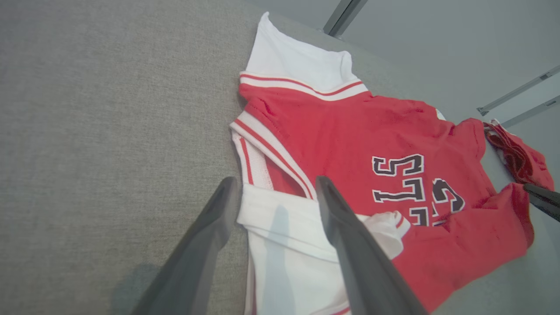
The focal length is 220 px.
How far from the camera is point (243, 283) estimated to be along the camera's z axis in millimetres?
132

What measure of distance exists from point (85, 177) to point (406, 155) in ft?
0.923

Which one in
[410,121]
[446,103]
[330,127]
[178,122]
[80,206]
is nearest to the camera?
[80,206]

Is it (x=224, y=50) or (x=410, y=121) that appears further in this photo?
(x=410, y=121)

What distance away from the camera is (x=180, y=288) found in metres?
0.062

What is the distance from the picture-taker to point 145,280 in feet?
0.373

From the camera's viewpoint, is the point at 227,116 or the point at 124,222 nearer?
the point at 124,222

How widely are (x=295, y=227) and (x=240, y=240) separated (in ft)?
0.123

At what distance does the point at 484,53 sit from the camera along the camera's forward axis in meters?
0.725

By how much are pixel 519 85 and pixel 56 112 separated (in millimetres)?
1444

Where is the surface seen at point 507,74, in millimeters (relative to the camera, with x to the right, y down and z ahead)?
(925, -316, 827)

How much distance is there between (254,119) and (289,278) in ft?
0.366

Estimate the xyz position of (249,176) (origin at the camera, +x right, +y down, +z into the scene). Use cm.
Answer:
(-2.1, 1.7, 15.6)

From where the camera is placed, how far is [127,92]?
0.152 m

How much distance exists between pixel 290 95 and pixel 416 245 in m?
0.174

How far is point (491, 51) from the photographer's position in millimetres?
721

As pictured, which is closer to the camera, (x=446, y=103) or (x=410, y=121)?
(x=410, y=121)

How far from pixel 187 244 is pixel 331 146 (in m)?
0.156

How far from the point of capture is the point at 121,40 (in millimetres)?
171

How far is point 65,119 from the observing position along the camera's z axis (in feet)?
0.420

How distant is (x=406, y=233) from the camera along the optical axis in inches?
7.23

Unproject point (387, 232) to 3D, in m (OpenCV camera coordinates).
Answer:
(0.077, 0.056, 0.151)

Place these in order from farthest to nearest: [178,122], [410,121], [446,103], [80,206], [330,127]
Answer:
[446,103] > [410,121] > [330,127] > [178,122] > [80,206]
